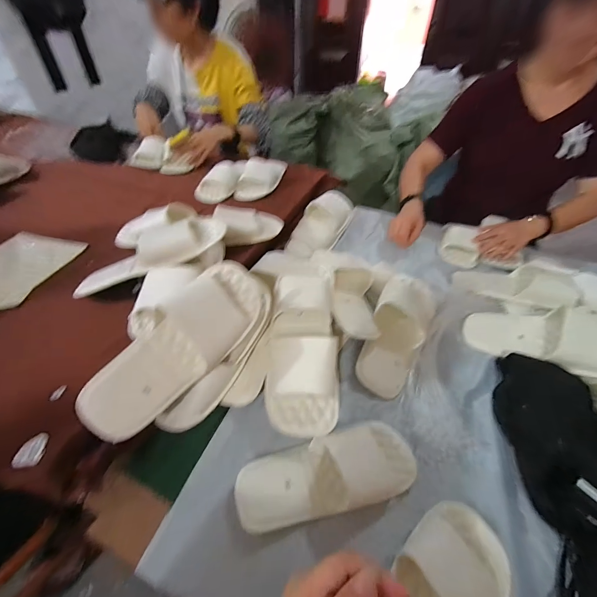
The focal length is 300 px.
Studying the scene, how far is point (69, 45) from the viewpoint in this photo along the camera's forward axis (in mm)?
1797

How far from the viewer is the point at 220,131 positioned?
971 mm

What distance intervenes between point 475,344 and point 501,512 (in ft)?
1.03

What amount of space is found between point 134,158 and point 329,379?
93.8 cm

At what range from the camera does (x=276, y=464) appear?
40.6 centimetres

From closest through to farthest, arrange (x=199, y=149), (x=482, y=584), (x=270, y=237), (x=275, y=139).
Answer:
(x=482, y=584)
(x=270, y=237)
(x=199, y=149)
(x=275, y=139)

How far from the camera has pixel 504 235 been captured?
2.563 ft

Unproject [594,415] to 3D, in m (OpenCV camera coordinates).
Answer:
(0.466, 0.184, 0.466)

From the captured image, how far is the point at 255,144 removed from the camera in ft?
3.57

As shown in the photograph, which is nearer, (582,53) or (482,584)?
(482,584)

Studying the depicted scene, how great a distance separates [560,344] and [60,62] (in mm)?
2731

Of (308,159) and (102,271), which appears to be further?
(308,159)

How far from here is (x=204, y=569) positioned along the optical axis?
13.58 inches

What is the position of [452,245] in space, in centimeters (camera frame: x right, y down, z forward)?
(41.5, -14.4, 79.8)

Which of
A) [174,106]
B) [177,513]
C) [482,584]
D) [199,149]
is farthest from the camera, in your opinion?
[174,106]

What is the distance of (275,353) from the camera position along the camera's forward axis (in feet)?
1.54

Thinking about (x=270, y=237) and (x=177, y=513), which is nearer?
(x=177, y=513)

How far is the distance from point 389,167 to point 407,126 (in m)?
0.39

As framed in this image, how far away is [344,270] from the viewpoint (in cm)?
63.6

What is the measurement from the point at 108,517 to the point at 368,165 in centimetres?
195.9

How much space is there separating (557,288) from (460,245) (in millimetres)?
238

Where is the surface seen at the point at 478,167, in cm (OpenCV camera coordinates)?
(60.3, -43.7, 98.9)

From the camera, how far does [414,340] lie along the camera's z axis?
0.55 m
